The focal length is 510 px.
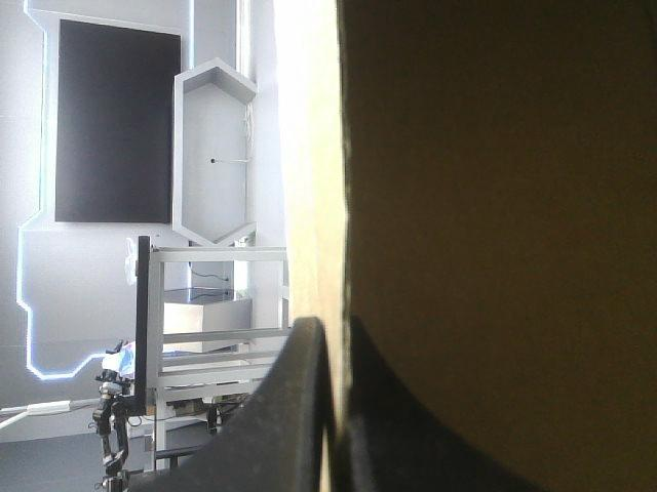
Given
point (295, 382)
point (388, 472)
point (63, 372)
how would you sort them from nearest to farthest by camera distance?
1. point (388, 472)
2. point (295, 382)
3. point (63, 372)

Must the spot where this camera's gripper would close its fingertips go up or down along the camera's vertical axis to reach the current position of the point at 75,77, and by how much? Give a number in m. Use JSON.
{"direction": "up", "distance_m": 1.109}

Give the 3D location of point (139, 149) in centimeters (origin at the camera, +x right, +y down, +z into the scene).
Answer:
(-144.1, -55.8, 396.6)

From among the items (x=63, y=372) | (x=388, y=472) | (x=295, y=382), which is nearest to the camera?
(x=388, y=472)

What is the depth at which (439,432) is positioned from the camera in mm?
72

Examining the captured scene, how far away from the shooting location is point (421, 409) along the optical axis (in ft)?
0.26

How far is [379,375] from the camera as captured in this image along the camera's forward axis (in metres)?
0.09

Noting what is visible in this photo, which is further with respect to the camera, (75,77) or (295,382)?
(75,77)

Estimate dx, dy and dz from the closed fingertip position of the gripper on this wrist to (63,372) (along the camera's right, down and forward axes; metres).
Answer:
(-1.874, 1.061, 3.557)

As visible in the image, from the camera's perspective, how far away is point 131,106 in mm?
3980

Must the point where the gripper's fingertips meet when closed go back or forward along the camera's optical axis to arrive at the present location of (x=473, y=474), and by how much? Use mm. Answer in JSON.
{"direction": "back", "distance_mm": 60}

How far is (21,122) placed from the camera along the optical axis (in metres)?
3.81

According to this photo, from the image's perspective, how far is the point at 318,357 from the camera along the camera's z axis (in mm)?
98

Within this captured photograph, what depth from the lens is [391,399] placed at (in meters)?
0.08

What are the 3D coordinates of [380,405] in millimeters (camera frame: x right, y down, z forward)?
(9, 29, 79)

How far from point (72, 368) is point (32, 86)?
2116 millimetres

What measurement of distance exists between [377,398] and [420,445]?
0.56 inches

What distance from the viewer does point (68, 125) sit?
3.80 m

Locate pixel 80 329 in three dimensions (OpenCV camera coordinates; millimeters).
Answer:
(-1774, 794, 3727)

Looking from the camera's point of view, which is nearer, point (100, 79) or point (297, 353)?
point (297, 353)

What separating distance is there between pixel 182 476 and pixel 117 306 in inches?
160.73

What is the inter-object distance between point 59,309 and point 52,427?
0.89 meters

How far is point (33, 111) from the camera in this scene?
384.2cm

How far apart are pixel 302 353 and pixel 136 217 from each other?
4.07 m

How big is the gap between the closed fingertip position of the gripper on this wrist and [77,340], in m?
4.11

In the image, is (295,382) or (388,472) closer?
(388,472)

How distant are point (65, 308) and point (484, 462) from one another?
416.2cm
